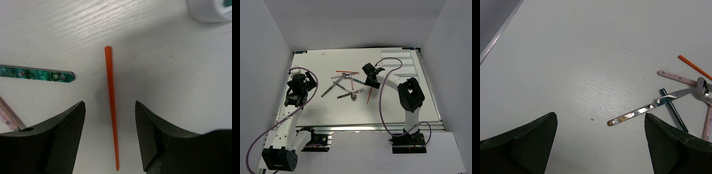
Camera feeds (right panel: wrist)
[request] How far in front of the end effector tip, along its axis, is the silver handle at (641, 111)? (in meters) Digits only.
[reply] 0.124
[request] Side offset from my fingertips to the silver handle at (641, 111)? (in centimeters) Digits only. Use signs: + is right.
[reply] +8.5
